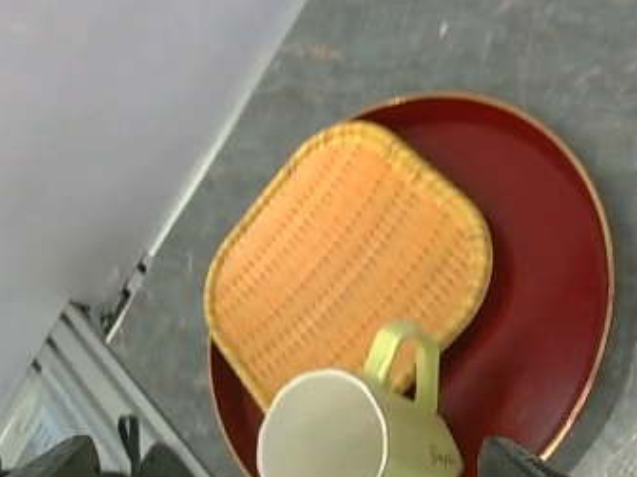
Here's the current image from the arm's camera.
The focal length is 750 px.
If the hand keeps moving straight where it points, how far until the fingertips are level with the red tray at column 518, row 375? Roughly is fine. Close to 20 centimetres.
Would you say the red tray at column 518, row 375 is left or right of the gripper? Right, judging by the image.
